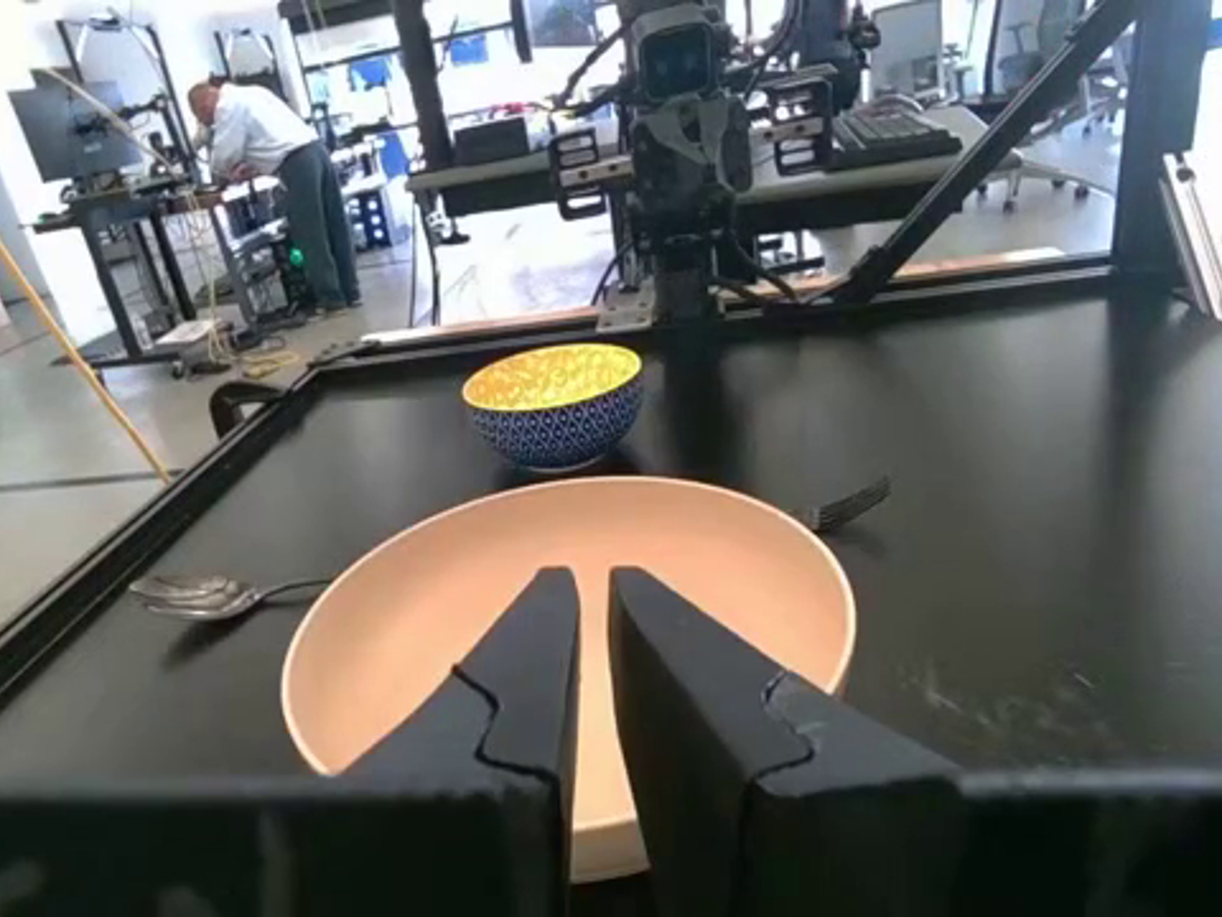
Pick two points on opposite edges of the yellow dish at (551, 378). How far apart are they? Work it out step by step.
Real size ≈ 12.7 cm
Opposite edges: (461, 392), (640, 362)
Size in pixels = √((640 - 461)² + (392 - 362)²) = 181 px
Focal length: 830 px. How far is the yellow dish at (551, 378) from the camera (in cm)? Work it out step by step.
Distance from the camera = focal length · real size / size in pixels = 830 · 12.7 / 181 = 58.2 cm
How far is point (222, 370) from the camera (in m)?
4.225
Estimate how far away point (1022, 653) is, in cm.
32.7
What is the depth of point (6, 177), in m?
4.938
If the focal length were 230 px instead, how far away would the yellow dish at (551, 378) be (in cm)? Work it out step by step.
Distance from the camera = focal length · real size / size in pixels = 230 · 12.7 / 181 = 16.1 cm
